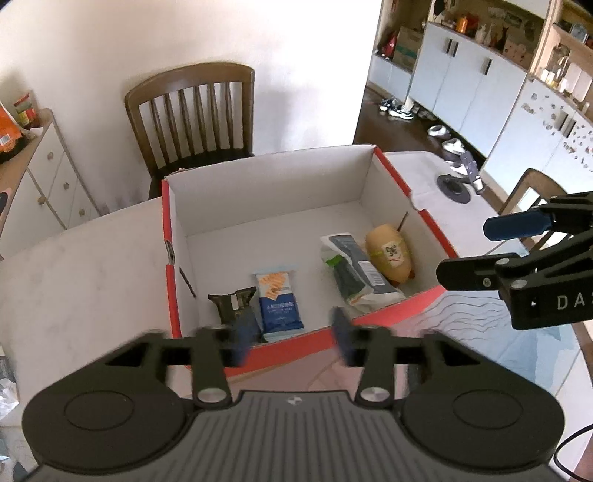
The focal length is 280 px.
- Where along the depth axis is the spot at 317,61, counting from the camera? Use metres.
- 0.893m
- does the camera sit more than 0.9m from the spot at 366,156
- No
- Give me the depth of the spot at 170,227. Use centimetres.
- 25.9cm
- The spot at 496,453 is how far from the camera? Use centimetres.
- 3.7cm
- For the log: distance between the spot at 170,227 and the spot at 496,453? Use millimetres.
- 282mm
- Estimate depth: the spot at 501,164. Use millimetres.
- 1405mm
